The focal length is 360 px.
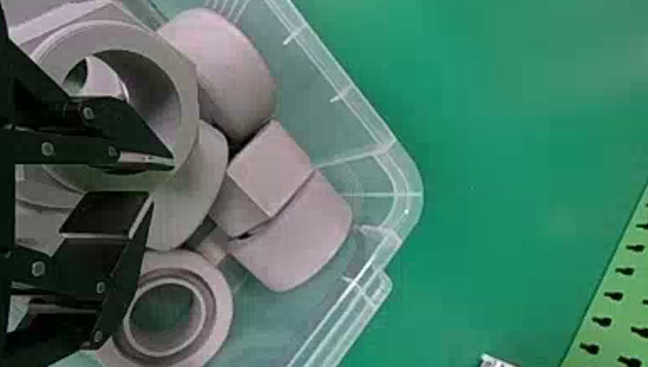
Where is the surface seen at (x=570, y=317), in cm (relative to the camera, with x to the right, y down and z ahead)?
(38.5, 21.0, 56.3)

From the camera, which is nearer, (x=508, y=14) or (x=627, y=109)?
(x=508, y=14)

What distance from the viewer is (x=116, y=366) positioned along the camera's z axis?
24.3 cm

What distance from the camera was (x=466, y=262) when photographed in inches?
18.67

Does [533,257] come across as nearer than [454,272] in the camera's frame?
No

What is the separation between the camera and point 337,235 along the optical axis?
0.275 meters

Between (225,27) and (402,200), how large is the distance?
17.1 cm

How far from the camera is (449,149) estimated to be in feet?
1.547

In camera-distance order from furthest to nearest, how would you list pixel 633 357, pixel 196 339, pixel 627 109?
pixel 627 109
pixel 633 357
pixel 196 339

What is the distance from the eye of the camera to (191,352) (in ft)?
0.881

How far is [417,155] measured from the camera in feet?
1.471

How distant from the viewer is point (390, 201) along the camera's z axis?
274mm

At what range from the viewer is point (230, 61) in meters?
0.240

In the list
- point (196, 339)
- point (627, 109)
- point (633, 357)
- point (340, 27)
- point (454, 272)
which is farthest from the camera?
point (627, 109)

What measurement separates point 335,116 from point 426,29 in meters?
0.279

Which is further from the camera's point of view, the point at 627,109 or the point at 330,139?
the point at 627,109

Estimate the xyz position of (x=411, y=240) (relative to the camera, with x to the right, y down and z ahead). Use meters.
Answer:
(0.105, 0.069, 0.438)

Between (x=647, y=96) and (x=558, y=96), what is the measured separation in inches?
10.91

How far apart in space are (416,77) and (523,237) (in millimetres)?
281

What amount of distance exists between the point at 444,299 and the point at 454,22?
14.26 inches

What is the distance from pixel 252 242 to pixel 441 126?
1.014 ft

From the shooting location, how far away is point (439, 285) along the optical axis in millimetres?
453

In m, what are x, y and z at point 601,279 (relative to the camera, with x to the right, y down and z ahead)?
(0.466, 0.160, 0.605)
